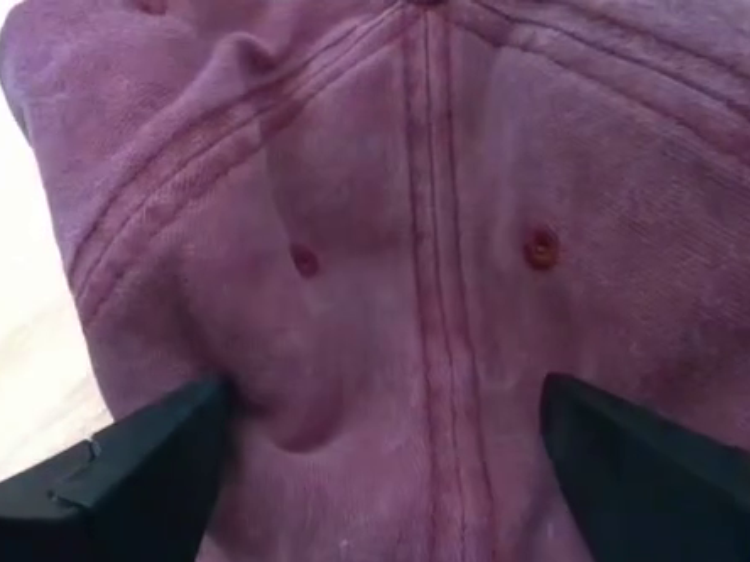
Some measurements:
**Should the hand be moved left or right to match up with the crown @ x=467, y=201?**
right

